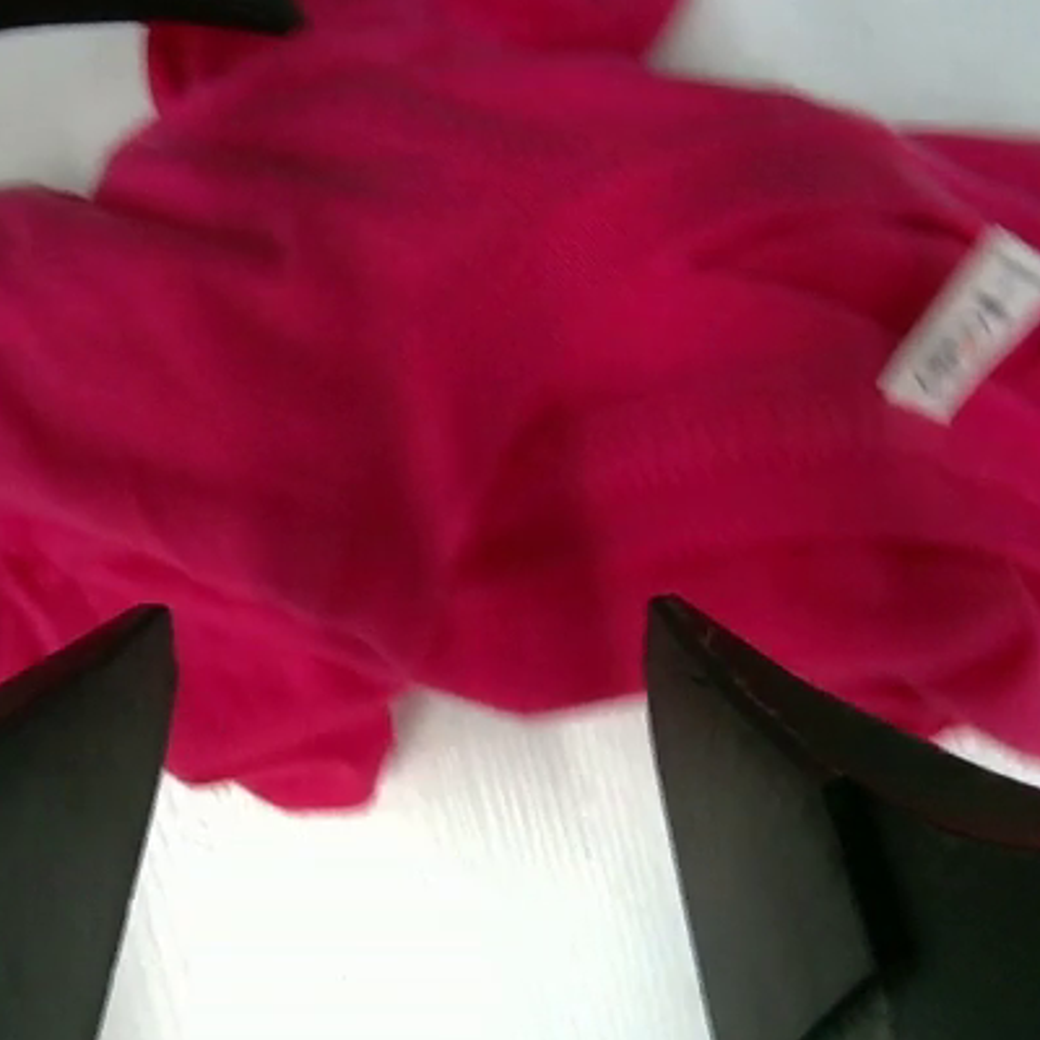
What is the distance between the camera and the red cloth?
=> About 7.4 inches
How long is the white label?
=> About 1.4 inches
